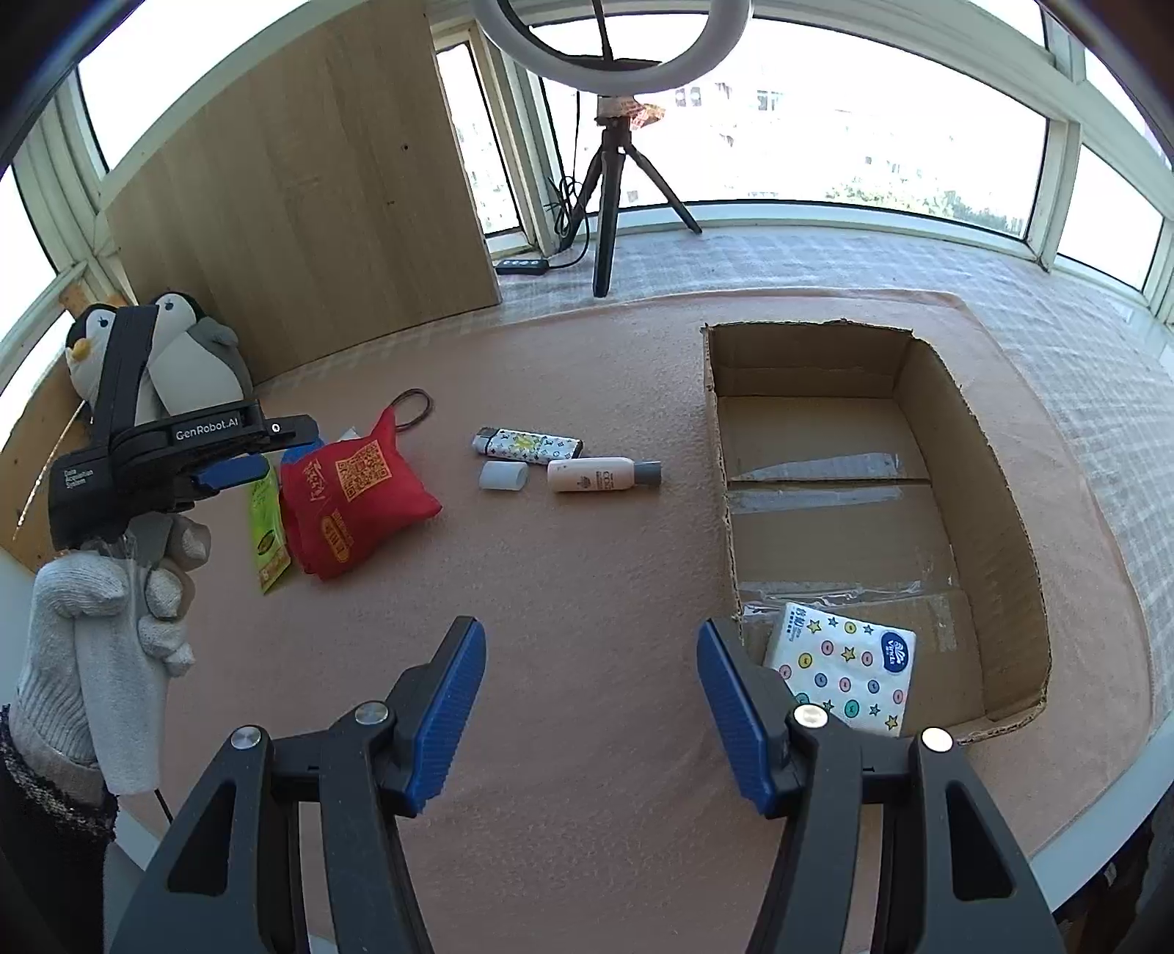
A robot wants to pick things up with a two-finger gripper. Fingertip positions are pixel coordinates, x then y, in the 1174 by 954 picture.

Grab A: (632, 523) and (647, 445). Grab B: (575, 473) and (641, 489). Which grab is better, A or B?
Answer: A

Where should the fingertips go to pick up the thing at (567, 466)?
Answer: [[605, 511], [608, 454]]

